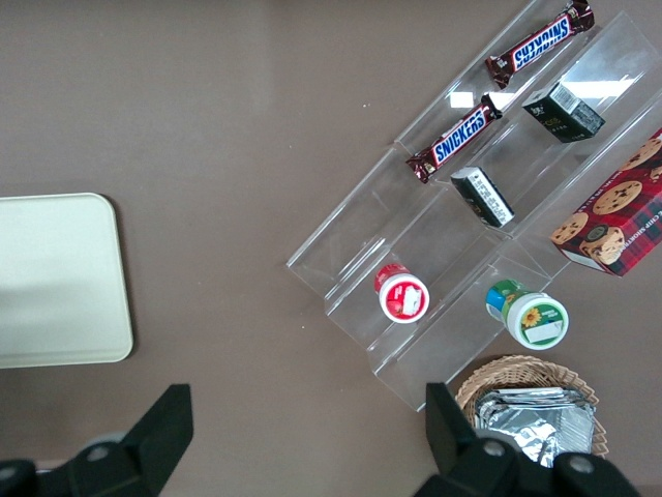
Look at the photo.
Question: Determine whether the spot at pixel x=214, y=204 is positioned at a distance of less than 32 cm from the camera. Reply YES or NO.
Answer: NO.

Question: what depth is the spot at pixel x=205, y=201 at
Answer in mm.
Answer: 600 mm.

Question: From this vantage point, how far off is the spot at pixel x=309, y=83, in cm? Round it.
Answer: 57 cm.

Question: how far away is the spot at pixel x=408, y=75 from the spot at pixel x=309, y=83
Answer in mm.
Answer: 136 mm.

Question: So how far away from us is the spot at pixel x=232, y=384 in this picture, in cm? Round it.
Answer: 65 cm.

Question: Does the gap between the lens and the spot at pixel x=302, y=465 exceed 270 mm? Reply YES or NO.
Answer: YES.

